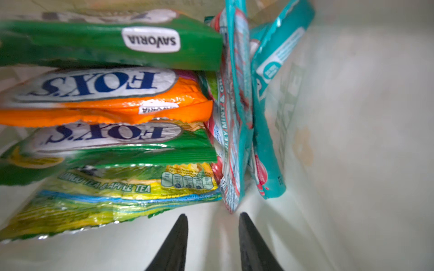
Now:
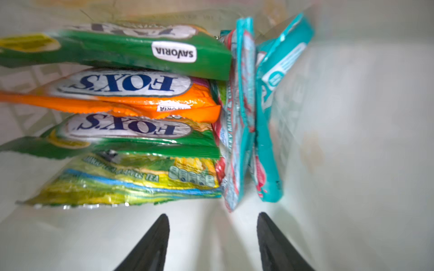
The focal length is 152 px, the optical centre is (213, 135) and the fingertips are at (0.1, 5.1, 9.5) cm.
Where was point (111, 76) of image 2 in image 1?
[80, 77]
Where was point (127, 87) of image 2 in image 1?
[100, 88]
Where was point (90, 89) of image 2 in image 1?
[54, 94]
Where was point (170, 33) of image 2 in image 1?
[145, 17]
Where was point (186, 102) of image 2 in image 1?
[172, 99]
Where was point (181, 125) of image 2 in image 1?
[170, 126]
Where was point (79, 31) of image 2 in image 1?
[24, 21]
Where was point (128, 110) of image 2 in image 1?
[102, 117]
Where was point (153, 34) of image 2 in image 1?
[123, 20]
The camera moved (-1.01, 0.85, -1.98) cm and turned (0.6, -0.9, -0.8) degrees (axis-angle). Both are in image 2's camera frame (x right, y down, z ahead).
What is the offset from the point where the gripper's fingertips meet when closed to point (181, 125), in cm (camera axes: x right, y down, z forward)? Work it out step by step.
Same point in image 1: (170, 126)
Lens distortion: small
Corrected for the turn = (170, 126) rotated by (-0.6, 0.9, 0.8) degrees = (173, 127)
Parallax in x = 173 - 181 = -8 px, too small to triangulate
Depth ≈ 15.3 cm
Right of the camera = (x - centre x) * depth / focal length = (181 - 213) * 15.3 / 152 = -3.2 cm
Down from the camera = (y - centre y) * depth / focal length = (125 - 135) * 15.3 / 152 = -1.0 cm
From the fingertips = (right, down, depth) - fingertips = (-3.2, -1.0, 15.3) - (0.1, 5.1, 9.5) = (-3.3, -6.1, 5.8) cm
Between the fingers? no
